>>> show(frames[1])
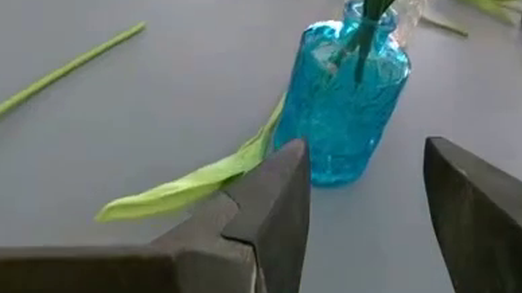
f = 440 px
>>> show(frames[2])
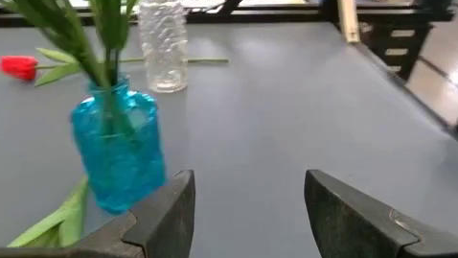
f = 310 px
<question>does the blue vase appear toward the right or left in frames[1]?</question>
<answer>right</answer>
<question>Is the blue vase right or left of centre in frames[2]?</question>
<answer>left</answer>
